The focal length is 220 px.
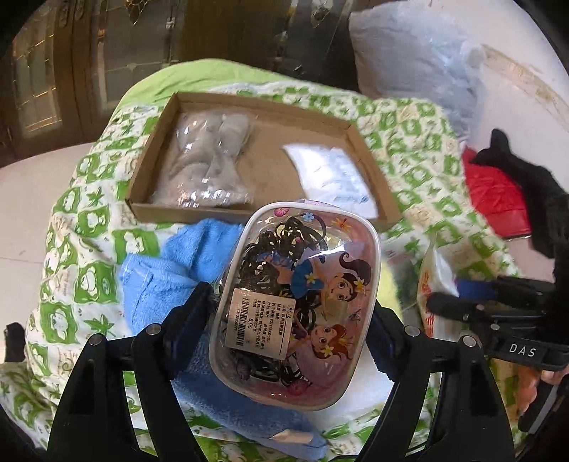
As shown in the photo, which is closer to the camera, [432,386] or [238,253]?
[238,253]

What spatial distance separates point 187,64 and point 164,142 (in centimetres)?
24.9

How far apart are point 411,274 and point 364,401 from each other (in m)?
0.149

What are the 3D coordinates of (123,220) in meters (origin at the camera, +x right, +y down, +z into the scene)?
(-0.149, -0.011, 0.166)

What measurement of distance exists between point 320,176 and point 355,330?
202 mm

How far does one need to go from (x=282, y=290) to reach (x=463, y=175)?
0.442 meters

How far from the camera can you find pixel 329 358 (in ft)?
0.254

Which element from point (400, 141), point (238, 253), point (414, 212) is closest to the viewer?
point (238, 253)

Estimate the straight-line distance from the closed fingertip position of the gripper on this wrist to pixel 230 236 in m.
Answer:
0.081

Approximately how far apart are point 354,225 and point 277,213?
0.035 m

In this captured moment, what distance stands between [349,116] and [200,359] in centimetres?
39.6

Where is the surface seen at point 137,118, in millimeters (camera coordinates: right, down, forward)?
(-238, -187, 264)

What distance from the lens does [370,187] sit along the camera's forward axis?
0.970ft

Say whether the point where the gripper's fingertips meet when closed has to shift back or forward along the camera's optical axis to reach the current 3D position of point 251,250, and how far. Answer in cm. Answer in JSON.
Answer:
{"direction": "back", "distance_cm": 3.4}

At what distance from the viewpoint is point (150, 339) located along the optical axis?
0.203 ft

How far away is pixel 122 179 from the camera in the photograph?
0.187m

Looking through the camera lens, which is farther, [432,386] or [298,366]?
[432,386]

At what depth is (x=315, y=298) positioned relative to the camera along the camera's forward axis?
0.087 meters

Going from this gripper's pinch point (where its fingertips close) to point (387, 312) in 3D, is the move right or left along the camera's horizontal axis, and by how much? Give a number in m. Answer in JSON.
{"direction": "right", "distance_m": 0.044}

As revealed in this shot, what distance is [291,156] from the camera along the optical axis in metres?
0.269

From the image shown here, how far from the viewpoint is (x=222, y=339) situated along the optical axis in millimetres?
83

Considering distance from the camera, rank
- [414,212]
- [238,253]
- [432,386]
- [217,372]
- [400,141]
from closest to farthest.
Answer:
1. [217,372]
2. [238,253]
3. [432,386]
4. [414,212]
5. [400,141]

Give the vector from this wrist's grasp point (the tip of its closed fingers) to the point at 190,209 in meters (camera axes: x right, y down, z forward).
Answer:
(-0.076, -0.054, 0.038)

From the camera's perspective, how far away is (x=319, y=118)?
322mm

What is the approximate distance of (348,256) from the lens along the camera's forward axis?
90 millimetres

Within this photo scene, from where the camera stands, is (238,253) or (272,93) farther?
(272,93)

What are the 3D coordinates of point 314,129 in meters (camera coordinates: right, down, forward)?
(0.053, -0.173, 0.336)
